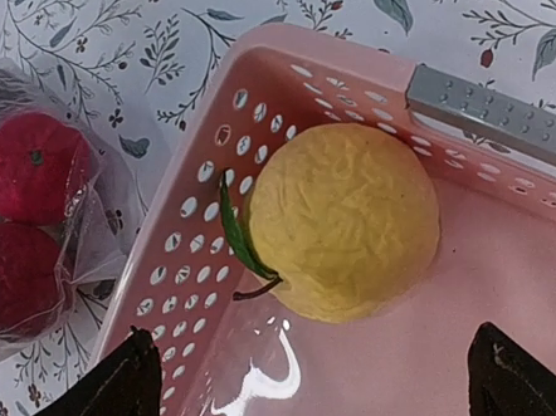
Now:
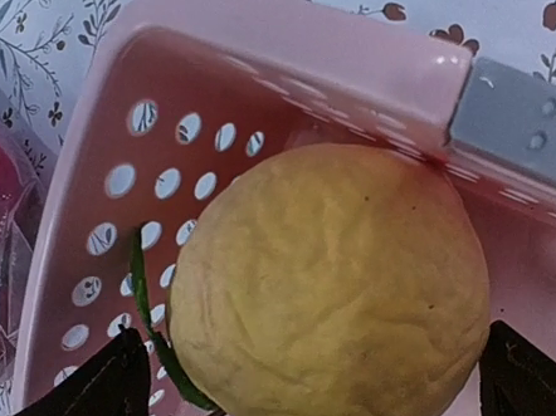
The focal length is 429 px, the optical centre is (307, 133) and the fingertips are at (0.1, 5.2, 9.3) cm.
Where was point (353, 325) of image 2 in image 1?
[362, 200]
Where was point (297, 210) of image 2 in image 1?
[331, 146]
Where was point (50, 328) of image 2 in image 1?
[162, 230]
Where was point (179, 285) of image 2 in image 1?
[261, 189]
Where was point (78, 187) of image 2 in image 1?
[203, 134]
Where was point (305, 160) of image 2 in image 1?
[331, 127]
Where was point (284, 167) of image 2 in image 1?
[321, 129]
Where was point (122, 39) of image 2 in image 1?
[242, 51]
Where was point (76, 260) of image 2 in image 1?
[189, 183]
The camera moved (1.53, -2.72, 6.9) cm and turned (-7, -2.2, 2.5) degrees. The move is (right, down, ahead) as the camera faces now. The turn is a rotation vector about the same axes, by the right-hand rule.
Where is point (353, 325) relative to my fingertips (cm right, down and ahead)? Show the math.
Match in image 1: (362, 200)
Lens distortion: noticeable, but triangulation still works here
Without the rotation = (362, 200) rotated by (7, 2.2, -2.5) degrees = (380, 144)
Shift in y = 144 - 325 = -181 px
Pixels from centre = 144 - 133 = 11 px
Depth = (focal length * move down - pixels from centre * move ahead) / shift = (429 * (-2.72) - 11 * 6.9) / (-181) = (-1166.88 - 75.9) / (-181) = -1242.78 / (-181) = 6.9 cm
Right of the camera ≈ 0.8 cm
Down from the camera ≈ 3.3 cm
Offset = (right, down, depth) - fingertips = (0.8, 3.3, 6.9) - (0.1, 5.2, 9.3) = (0.7, -1.9, -2.4) cm
Would closing now pinch that exact spot? no
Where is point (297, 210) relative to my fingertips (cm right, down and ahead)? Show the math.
Match in image 1: (331, 146)
Lens distortion: small
Without the rotation = (331, 146) rotated by (7, 2.2, -2.5) degrees = (347, 92)
Shift in y = 92 - 210 = -118 px
Pixels from centre = 92 - 133 = -41 px
Depth = (focal length * move down - pixels from centre * move ahead) / shift = (429 * (-2.72) - (-41) * 6.9) / (-118) = (-1166.88 - (-282.9)) / (-118) = -883.98 / (-118) = 7.5 cm
Right of the camera = (x - centre x) * depth / focal length = (297 - 307) * 7.5 / 429 = -0.2 cm
Down from the camera = (y - centre y) * depth / focal length = (210 - 133) * 7.5 / 429 = 1.3 cm
Offset = (right, down, depth) - fingertips = (-0.2, 1.3, 7.5) - (0.1, 5.2, 9.3) = (-0.3, -3.9, -1.8) cm
Would closing now pinch that exact spot? no
